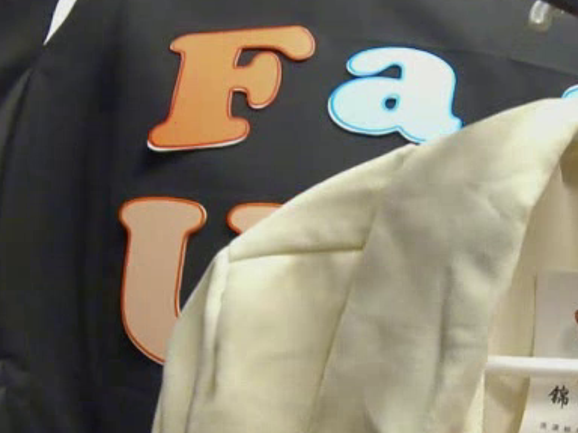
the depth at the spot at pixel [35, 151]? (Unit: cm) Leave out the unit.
87
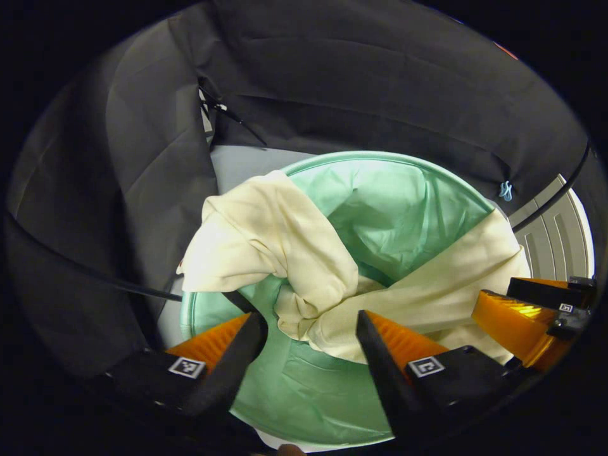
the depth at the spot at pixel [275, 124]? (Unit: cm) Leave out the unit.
72
